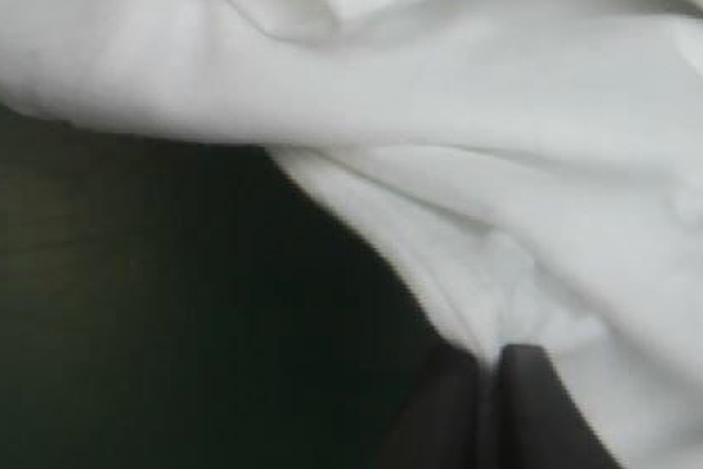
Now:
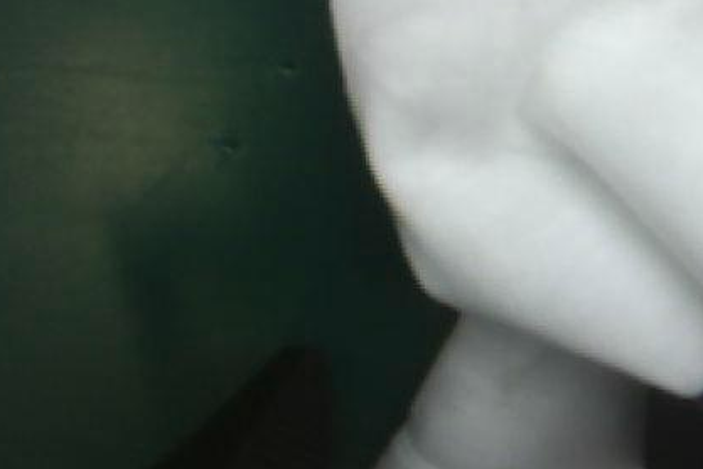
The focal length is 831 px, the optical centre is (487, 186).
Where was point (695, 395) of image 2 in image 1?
on the gripper
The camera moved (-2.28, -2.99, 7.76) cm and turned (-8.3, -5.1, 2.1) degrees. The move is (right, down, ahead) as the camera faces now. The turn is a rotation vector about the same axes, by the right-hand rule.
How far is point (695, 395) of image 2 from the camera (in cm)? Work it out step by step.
Same point in image 1: it moves with the camera, so can't triangulate
Estimated depth ≈ 10.1 cm
